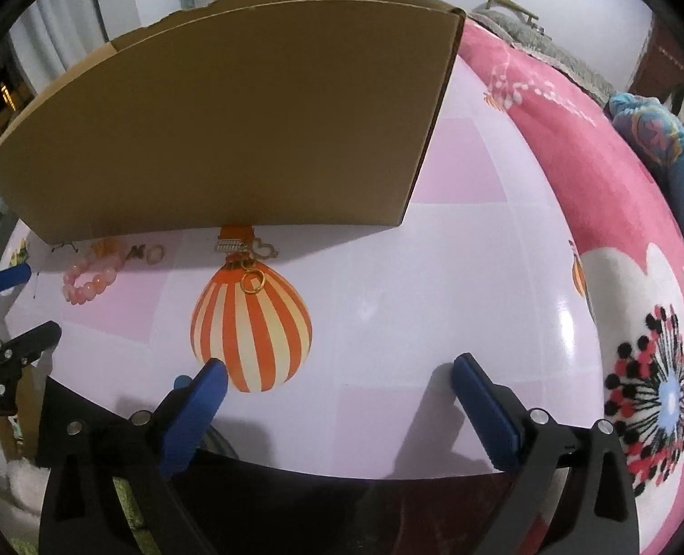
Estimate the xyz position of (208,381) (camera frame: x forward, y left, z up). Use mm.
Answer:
(90, 50, -39)

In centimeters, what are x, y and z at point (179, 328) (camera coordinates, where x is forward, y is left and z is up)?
(12.0, 8.1, -2.5)

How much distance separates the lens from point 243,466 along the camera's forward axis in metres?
0.094

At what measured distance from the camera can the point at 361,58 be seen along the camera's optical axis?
0.213ft

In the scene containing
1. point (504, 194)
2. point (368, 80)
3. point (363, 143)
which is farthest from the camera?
point (504, 194)

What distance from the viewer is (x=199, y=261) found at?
0.448 feet

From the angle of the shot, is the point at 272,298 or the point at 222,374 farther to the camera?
the point at 272,298

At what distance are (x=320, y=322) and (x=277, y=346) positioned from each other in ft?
0.072

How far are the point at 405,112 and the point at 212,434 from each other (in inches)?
6.00

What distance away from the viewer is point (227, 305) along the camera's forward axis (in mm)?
126

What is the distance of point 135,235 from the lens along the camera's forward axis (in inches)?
5.67

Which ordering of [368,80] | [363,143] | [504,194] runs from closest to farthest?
[368,80] < [363,143] < [504,194]

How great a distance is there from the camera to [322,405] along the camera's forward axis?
0.352 feet

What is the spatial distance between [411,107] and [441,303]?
85mm

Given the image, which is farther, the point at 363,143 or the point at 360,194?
the point at 360,194

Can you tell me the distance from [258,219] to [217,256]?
0.097 ft

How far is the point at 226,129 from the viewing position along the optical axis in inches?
3.43

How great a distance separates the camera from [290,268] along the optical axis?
136 millimetres

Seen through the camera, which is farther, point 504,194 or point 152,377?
point 504,194

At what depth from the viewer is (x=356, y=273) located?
135 millimetres

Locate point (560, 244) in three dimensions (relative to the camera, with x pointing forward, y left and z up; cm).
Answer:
(12.5, -12.8, 2.0)

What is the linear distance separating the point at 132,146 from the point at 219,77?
0.174 ft

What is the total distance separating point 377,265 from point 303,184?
5.3 cm
